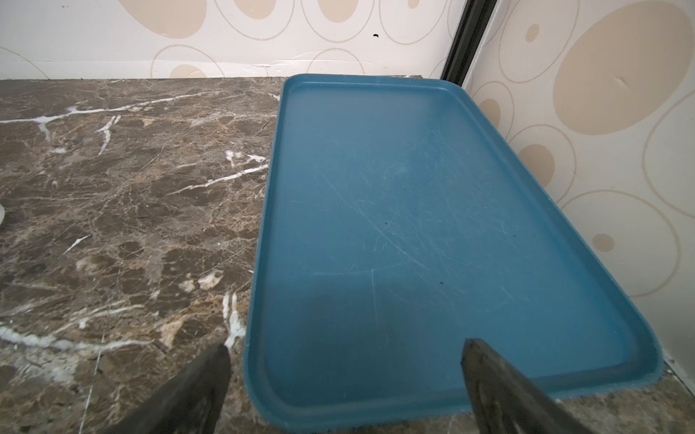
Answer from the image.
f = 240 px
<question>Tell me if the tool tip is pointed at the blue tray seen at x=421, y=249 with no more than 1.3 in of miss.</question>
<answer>No.</answer>
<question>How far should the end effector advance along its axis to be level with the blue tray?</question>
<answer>4.3 in.</answer>
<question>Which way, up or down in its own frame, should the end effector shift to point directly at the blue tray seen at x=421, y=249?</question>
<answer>Down.</answer>
